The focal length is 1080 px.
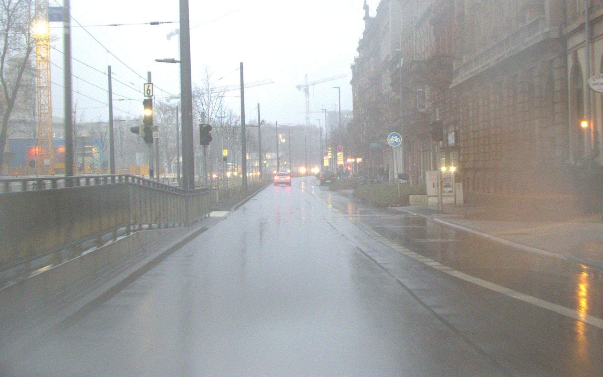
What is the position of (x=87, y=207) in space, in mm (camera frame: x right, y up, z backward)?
(-2755, -290, -13996)

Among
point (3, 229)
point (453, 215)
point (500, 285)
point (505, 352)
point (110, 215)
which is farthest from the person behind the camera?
point (453, 215)

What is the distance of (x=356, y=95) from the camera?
4611 cm

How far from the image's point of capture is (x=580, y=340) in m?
18.7

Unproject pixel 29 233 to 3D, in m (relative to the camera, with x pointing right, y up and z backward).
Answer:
(-2.74, -0.49, -10.91)

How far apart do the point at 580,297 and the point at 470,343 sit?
973 centimetres

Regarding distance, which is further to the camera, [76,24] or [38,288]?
[76,24]

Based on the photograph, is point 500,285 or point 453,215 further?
point 453,215

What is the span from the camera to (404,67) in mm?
46041

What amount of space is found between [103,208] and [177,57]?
59.1 ft

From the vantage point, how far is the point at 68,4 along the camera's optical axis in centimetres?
1429

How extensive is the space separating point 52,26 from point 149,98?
1840 cm

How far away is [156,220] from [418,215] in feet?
86.9

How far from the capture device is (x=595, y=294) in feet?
61.3

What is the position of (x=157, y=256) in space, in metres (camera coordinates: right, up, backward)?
(-2.22, -1.12, -16.84)

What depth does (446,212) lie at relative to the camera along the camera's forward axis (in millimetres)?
45559

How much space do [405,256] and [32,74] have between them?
109 feet

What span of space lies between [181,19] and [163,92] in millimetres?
2231

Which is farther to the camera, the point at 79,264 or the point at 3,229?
the point at 79,264

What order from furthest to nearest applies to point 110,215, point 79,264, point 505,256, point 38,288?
point 505,256
point 110,215
point 79,264
point 38,288

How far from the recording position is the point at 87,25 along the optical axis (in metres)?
14.4

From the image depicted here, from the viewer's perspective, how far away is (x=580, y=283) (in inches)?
742

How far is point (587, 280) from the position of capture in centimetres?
1884
